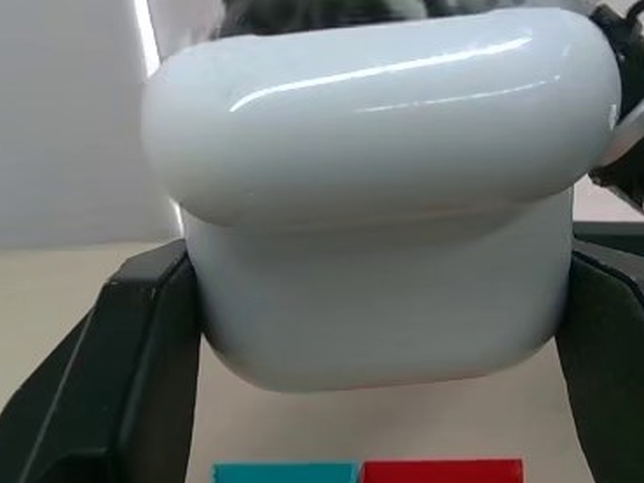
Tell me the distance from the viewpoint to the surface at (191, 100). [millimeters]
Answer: It's 73 mm away.
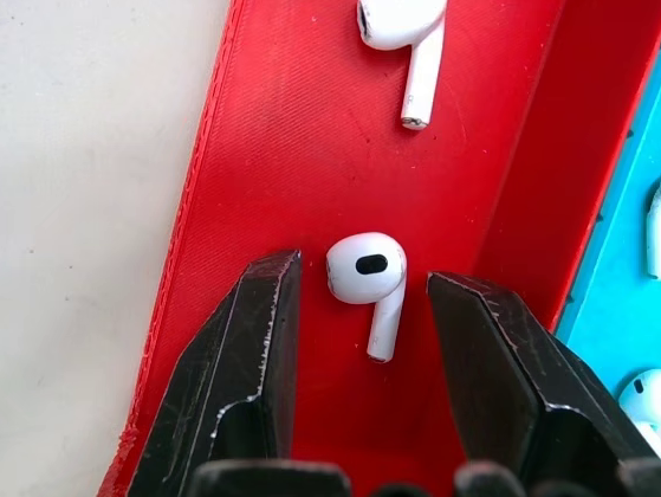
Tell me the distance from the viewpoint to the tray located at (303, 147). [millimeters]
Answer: It's 103 mm away.
